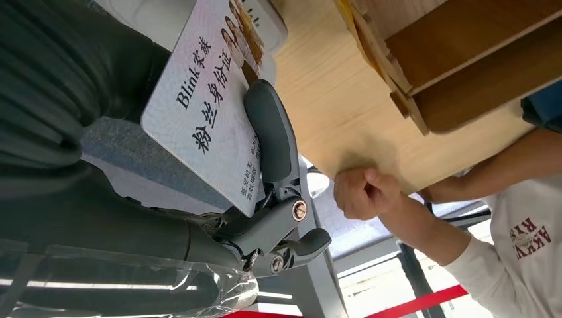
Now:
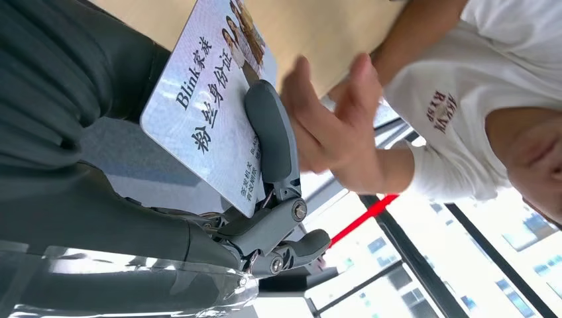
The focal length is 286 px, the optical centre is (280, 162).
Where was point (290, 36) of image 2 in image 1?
[405, 137]
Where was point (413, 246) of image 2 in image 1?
out of view
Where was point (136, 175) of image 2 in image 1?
[192, 194]
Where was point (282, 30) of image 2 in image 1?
[399, 131]
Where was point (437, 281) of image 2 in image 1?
out of view
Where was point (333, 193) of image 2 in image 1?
[375, 255]
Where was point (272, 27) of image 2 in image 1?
[390, 128]
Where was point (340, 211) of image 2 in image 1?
[379, 276]
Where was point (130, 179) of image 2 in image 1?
[186, 196]
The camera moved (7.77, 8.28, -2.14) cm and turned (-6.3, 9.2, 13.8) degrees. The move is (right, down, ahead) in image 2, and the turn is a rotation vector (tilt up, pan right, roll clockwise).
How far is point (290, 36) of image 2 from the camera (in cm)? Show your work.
Same point in image 1: (405, 137)
Lens distortion: small
Without the rotation = (405, 137) rotated by (6.3, -9.2, -13.8) degrees = (343, 84)
Disparity in x = 343 - 290 = 53 px
Pixels from centre = 343 - 280 = 63 px
Depth = (focal length * move right - pixels from centre * move ahead) / disparity = (286 * 7.77 - 63 * (-2.14)) / 53 = (2222.22 - (-134.82)) / 53 = 2357.04 / 53 = 44.5 cm
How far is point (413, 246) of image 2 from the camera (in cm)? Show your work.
Same point in image 1: out of view, so can't triangulate
Depth by eye ~ 273.5 cm
